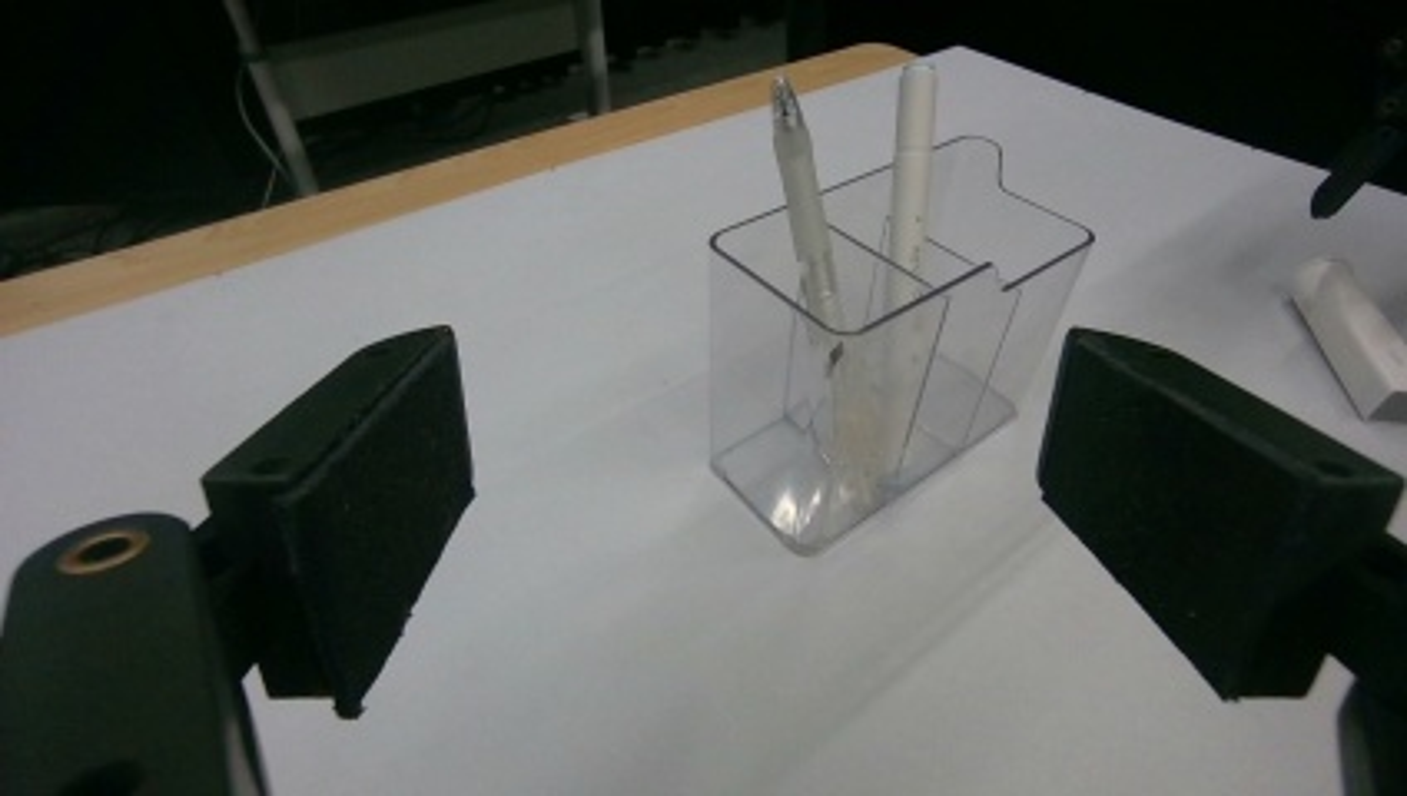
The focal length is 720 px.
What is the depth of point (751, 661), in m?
0.230
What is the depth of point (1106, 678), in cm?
22.5
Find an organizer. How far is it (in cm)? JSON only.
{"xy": [851, 402], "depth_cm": 20.7}
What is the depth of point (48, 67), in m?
1.468
